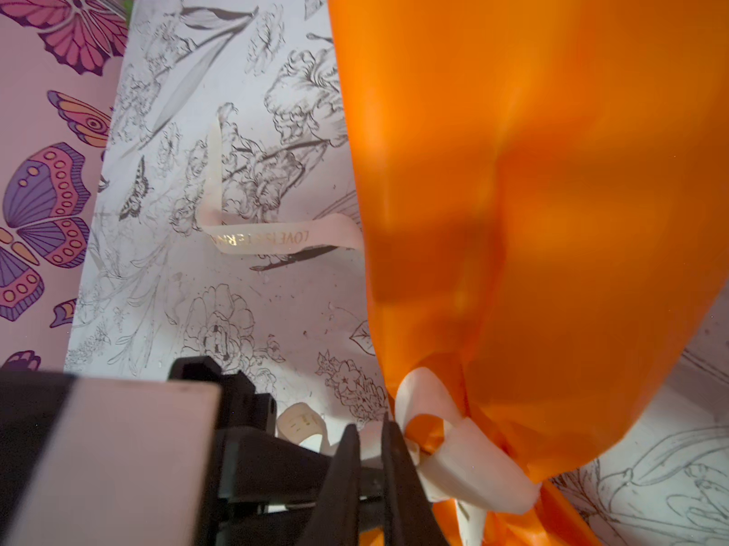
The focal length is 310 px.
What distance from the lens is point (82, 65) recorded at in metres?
0.507

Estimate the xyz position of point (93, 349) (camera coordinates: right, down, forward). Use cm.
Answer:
(-36.6, 9.7, 42.4)

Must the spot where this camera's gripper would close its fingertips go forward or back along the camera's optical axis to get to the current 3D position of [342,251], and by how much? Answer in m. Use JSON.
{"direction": "forward", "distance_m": 0.123}

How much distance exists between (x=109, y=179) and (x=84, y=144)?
4.92 inches

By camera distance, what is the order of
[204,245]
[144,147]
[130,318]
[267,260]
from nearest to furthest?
[267,260]
[204,245]
[130,318]
[144,147]

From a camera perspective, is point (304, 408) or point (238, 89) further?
point (238, 89)

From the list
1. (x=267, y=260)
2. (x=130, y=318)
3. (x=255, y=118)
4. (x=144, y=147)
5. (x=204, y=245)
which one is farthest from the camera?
(x=144, y=147)

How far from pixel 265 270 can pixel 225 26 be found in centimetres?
27.6

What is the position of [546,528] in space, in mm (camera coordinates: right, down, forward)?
(69, 91, 118)

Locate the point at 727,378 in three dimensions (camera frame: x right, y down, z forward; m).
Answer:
(0.138, 0.037, 0.116)

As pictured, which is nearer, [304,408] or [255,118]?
[304,408]

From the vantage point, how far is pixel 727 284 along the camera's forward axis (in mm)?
117

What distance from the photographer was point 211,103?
33.4 centimetres

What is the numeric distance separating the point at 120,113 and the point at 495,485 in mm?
628

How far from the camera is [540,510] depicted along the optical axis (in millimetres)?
121

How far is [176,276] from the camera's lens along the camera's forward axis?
33.3 centimetres

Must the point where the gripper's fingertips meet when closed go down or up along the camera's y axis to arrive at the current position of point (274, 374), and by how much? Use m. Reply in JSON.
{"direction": "down", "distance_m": 0.025}

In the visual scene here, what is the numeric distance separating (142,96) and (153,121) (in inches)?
2.52

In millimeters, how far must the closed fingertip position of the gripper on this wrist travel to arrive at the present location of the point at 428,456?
22

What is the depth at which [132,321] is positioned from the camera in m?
0.372

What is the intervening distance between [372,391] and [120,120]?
0.545 metres

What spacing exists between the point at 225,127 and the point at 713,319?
0.374 metres

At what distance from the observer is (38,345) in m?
0.497

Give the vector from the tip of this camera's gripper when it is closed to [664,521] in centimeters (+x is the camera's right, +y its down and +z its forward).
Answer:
(11.8, 4.3, 2.6)

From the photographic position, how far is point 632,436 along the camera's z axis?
0.422 ft

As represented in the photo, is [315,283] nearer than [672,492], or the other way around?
[672,492]

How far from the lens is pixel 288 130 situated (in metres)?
0.263
